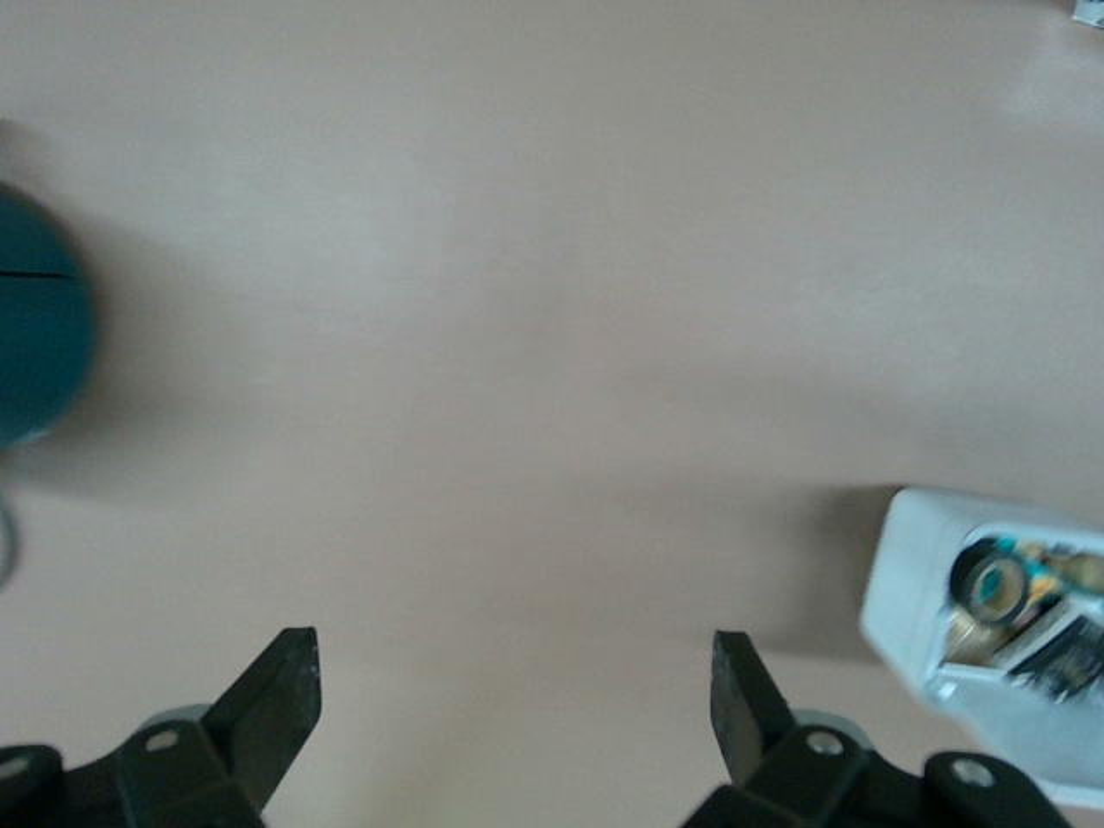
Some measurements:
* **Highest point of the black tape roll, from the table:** 13.7 cm
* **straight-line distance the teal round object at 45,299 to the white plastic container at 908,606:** 70.7 cm
